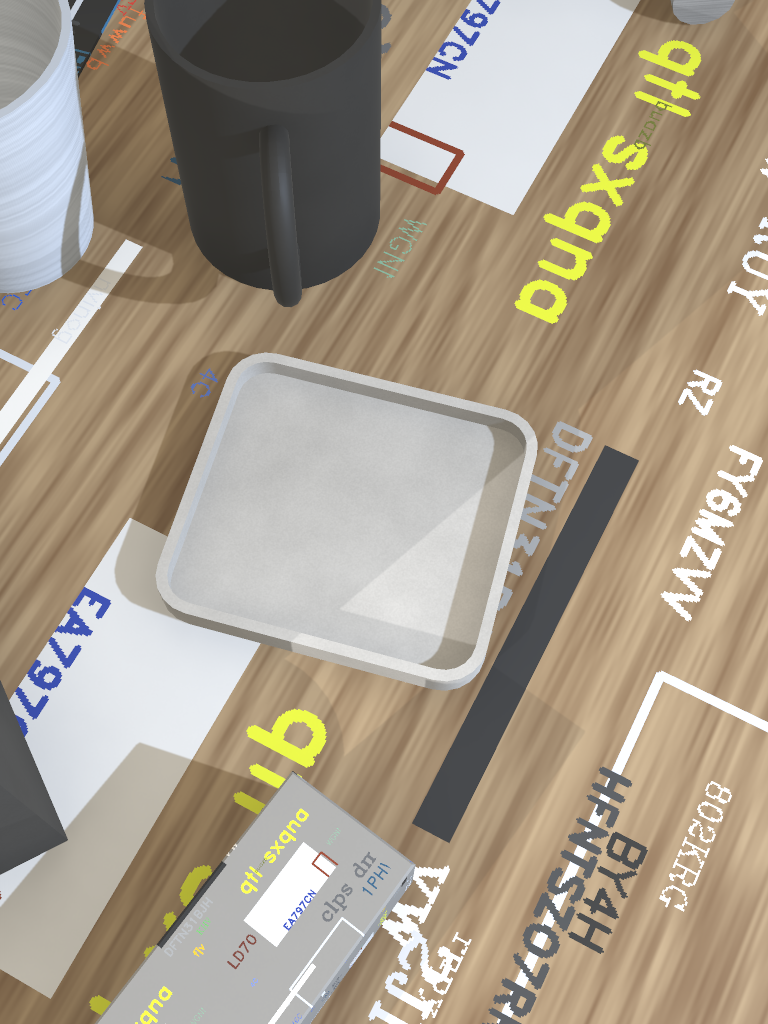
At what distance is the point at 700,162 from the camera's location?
0.537 metres

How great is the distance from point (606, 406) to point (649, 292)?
2.16 inches

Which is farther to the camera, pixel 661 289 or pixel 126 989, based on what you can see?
pixel 661 289

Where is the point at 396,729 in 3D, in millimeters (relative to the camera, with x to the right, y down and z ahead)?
(4, 74, 440)

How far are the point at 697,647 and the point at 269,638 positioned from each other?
0.487 feet

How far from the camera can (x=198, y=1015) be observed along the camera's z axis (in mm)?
368

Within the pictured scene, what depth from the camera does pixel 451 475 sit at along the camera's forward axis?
0.475m

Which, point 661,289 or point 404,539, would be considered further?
point 661,289

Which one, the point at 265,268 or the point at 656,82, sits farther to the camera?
the point at 656,82

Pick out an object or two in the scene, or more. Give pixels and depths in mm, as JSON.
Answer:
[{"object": "mug", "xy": [274, 132], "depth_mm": 420}]

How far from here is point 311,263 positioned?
49.7 cm

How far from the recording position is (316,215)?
1.547ft

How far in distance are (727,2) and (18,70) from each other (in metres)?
0.296

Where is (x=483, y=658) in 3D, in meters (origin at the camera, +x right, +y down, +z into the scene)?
(0.034, 0.049, 0.439)

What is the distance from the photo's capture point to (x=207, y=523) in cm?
46.7

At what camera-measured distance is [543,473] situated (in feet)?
1.572

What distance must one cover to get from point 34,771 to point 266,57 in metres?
0.277

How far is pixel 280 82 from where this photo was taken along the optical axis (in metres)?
0.409
